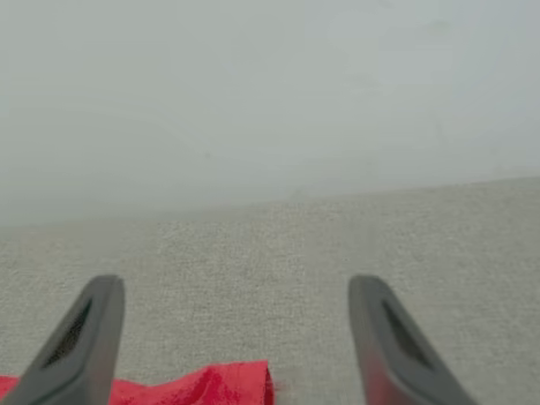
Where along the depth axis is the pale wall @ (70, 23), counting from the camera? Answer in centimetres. approx. 54.2cm
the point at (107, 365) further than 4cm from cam yep
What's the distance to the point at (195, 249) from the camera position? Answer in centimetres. approx. 38.2cm
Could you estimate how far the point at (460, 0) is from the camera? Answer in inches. approx. 20.5in
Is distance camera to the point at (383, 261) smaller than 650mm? yep
